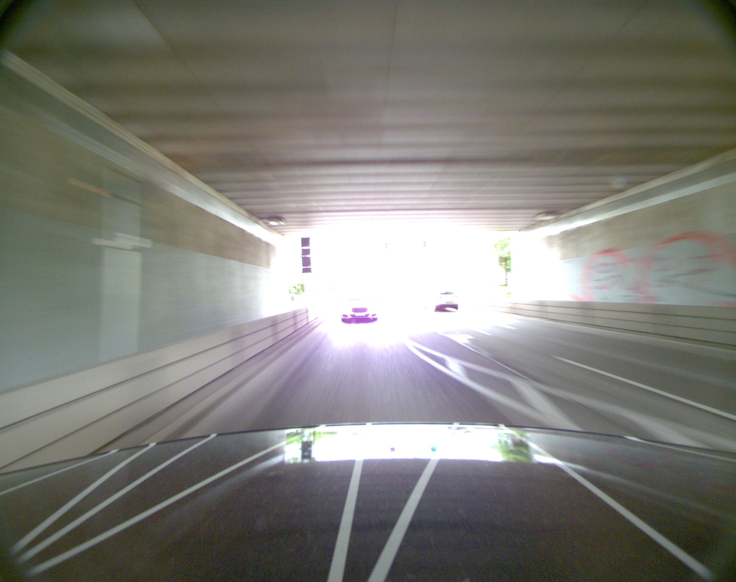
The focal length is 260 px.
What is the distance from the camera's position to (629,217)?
9366 mm

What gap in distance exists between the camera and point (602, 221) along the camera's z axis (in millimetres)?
10416

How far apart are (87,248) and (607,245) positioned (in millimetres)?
15490

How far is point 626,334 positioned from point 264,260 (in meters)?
13.7

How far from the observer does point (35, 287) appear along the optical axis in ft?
12.3

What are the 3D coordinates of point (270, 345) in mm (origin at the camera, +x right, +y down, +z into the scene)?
(-2577, 1358, 6752)

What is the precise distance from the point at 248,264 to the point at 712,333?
13588 mm

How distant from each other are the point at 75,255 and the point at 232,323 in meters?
5.33

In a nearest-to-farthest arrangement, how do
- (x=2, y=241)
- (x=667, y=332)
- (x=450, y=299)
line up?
(x=2, y=241) → (x=667, y=332) → (x=450, y=299)

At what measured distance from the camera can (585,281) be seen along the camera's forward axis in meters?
11.3

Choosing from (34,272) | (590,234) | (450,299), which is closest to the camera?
(34,272)

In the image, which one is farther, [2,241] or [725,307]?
[725,307]

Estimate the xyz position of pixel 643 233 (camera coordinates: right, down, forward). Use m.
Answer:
(9.47, -2.08, 8.95)

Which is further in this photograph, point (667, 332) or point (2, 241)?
point (667, 332)

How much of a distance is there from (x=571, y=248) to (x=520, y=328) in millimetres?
5218

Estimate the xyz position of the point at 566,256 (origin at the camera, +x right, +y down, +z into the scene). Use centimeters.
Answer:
(942, -177, 1234)

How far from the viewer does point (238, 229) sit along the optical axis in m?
10.0

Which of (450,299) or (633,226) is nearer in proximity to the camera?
(633,226)

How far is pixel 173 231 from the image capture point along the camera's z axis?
659 cm

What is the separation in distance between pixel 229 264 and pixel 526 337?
34.3 ft

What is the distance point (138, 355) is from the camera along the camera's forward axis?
5418mm

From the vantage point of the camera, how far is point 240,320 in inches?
393

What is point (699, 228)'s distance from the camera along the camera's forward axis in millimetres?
7431
